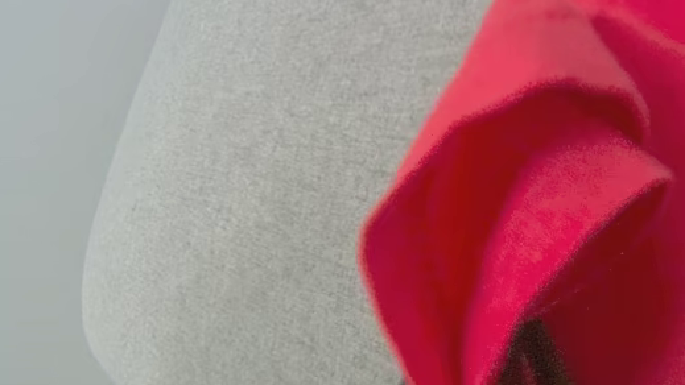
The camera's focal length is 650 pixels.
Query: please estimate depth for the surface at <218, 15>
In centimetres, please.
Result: 41.4
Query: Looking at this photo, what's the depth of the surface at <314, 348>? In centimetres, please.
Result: 23.6
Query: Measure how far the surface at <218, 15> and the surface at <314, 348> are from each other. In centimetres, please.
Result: 24.6
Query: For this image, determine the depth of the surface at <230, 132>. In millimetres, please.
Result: 345
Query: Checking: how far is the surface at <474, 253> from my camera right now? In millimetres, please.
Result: 91
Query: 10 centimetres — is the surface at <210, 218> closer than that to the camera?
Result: Nope
